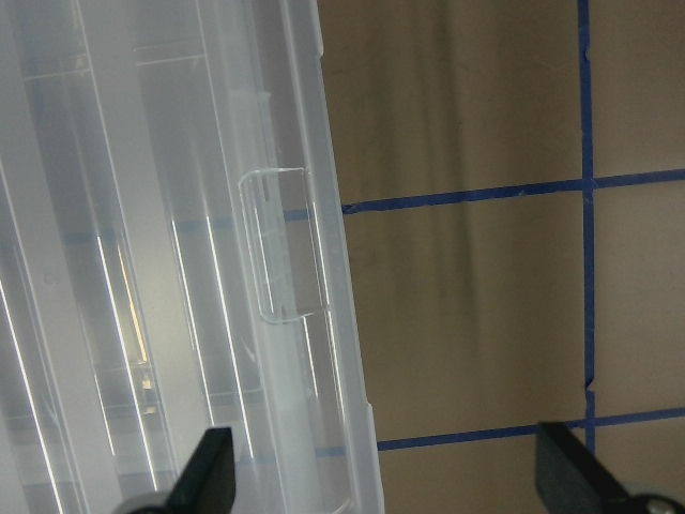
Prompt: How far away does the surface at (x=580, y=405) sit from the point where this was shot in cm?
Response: 49.9 centimeters

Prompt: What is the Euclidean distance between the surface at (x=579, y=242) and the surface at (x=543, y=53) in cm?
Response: 17.5 centimeters

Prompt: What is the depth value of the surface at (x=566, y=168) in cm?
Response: 45.6 centimeters

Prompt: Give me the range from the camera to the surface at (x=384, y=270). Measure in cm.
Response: 46.8 centimeters

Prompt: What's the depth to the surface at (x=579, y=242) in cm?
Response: 46.9 centimeters

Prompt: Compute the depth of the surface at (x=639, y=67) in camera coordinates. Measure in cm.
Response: 44.1 centimeters

